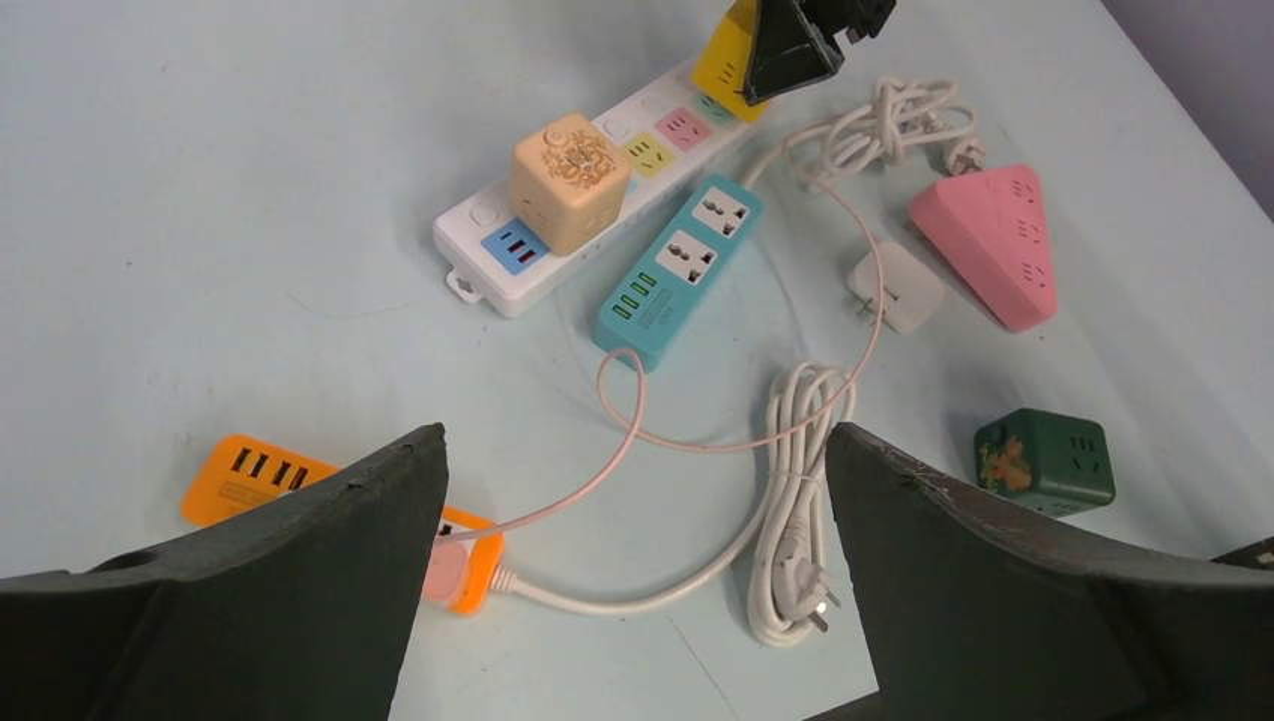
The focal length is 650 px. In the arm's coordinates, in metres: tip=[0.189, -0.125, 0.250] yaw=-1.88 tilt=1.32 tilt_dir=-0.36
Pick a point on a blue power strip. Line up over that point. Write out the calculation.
Blue power strip: at (648, 308)
Going straight down, the gripper lands at: (561, 578)
Offset right in the picture ~ 0.045 m
Offset up in the picture ~ 0.165 m
Picture right, in the arm's axes = (cos(yaw), sin(yaw)) = (cos(-1.88), sin(-1.88)) = (-0.304, -0.953)
Picture up, in the arm's axes = (-sin(yaw), cos(yaw)) = (0.953, -0.304)
Move = offset right * picture right + offset up * picture up = 0.045 * (-0.304, -0.953) + 0.165 * (0.953, -0.304) = (0.144, -0.093) m
New position = tip + move = (0.189, -0.125) + (0.144, -0.093) = (0.333, -0.218) m
Distance to move = sqrt(0.144**2 + (-0.093)**2) = 0.171 m
Lined up before moving (within 0.02 m)? 0.171 >= 0.02, so no
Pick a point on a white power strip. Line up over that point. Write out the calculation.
White power strip: at (666, 126)
Going straight down, the gripper lands at: (561, 578)
Offset right in the picture ~ 0.059 m
Offset up in the picture ~ 0.323 m
Picture right, in the arm's axes = (cos(yaw), sin(yaw)) = (cos(-1.88), sin(-1.88)) = (-0.304, -0.953)
Picture up, in the arm's axes = (-sin(yaw), cos(yaw)) = (0.953, -0.304)
Move = offset right * picture right + offset up * picture up = 0.059 * (-0.304, -0.953) + 0.323 * (0.953, -0.304) = (0.290, -0.154) m
New position = tip + move = (0.189, -0.125) + (0.290, -0.154) = (0.479, -0.279) m
Distance to move = sqrt(0.290**2 + (-0.154)**2) = 0.328 m
Lined up before moving (within 0.02 m)? 0.328 >= 0.02, so no
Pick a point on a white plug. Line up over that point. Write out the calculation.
White plug: at (914, 286)
Going straight down, the gripper lands at: (561, 578)
Offset right in the picture ~ 0.254 m
Offset up in the picture ~ 0.214 m
Picture right, in the arm's axes = (cos(yaw), sin(yaw)) = (cos(-1.88), sin(-1.88)) = (-0.304, -0.953)
Picture up, in the arm's axes = (-sin(yaw), cos(yaw)) = (0.953, -0.304)
Move = offset right * picture right + offset up * picture up = 0.254 * (-0.304, -0.953) + 0.214 * (0.953, -0.304) = (0.127, -0.307) m
New position = tip + move = (0.189, -0.125) + (0.127, -0.307) = (0.316, -0.432) m
Distance to move = sqrt(0.127**2 + (-0.307)**2) = 0.332 m
Lined up before moving (within 0.02 m)? 0.332 >= 0.02, so no
